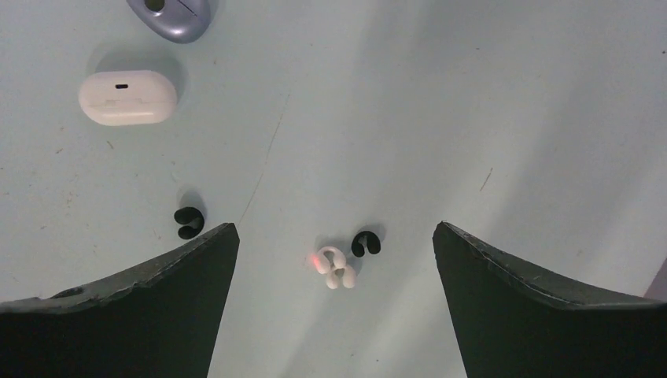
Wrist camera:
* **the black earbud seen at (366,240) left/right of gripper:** Right.
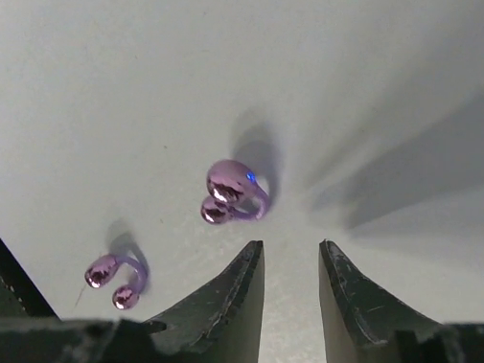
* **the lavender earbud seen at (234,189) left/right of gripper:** Left.
